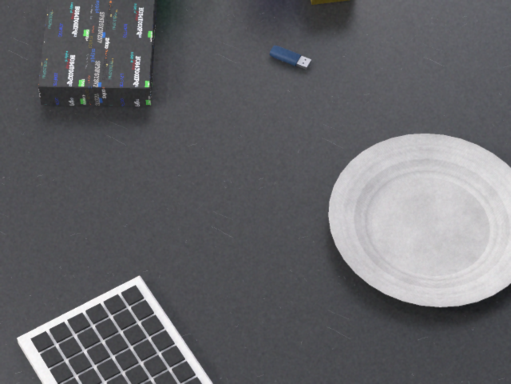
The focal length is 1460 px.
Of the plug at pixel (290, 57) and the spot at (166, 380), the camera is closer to the spot at (166, 380).
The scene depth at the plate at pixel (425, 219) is 1.45 metres.
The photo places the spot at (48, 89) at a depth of 1.50 metres.
